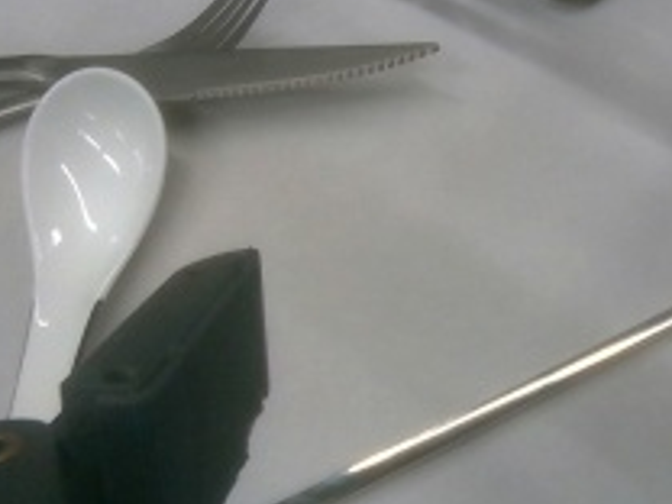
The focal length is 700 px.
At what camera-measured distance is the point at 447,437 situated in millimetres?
168

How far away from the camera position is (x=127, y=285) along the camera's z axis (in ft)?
0.67

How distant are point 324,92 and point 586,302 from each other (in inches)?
4.00

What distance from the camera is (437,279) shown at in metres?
0.18

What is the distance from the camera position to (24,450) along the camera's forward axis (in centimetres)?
6.7

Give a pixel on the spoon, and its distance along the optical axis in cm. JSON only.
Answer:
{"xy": [82, 189], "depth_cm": 20.7}

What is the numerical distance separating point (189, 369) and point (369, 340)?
0.359 ft

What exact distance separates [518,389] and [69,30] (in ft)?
0.63

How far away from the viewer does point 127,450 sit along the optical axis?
0.224ft

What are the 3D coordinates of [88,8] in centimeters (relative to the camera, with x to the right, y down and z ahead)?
(-8.4, -8.4, 25.4)

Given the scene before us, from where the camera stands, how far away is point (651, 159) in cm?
18.5

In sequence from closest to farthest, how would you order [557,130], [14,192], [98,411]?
[98,411], [557,130], [14,192]

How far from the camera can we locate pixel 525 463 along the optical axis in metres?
0.16

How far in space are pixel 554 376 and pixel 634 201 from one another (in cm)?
5.4

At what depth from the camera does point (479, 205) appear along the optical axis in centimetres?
19.1

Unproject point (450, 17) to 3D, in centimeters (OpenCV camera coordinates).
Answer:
(3.7, -7.5, 22.0)

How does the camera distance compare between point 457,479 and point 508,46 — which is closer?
point 457,479

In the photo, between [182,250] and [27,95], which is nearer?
[182,250]
